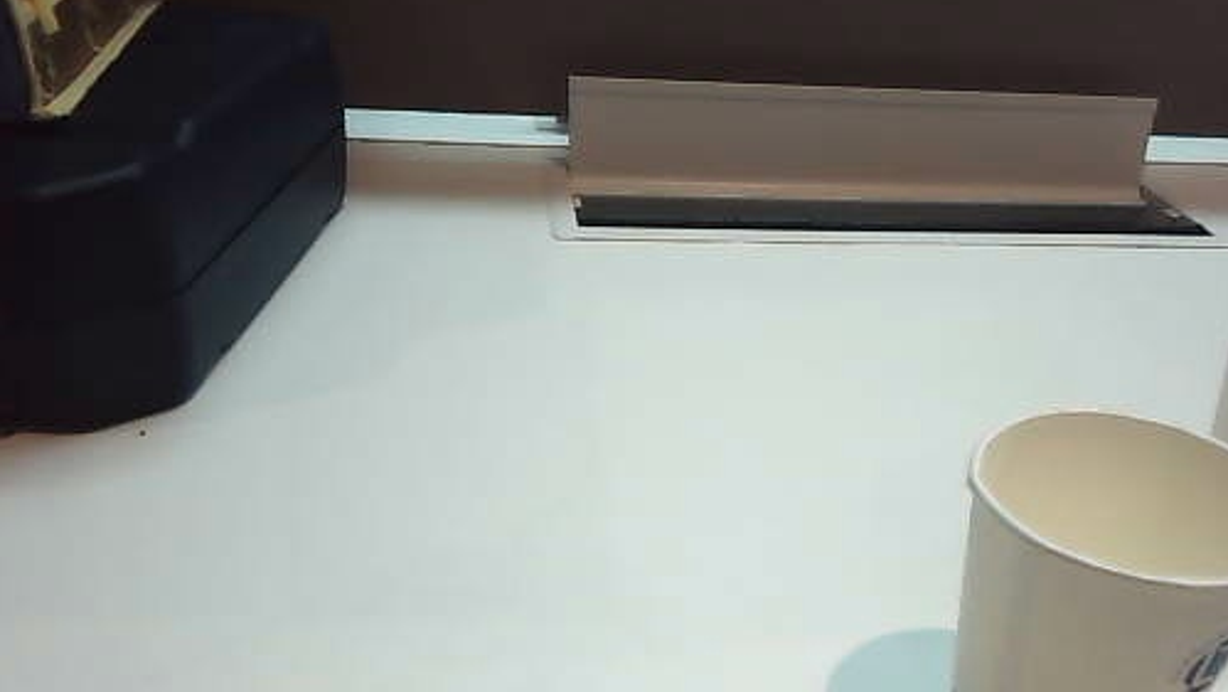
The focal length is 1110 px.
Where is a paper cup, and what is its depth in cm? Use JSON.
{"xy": [1113, 607], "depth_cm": 23.4}
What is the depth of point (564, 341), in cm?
48.8
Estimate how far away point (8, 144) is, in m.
0.374
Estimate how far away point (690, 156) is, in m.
0.678
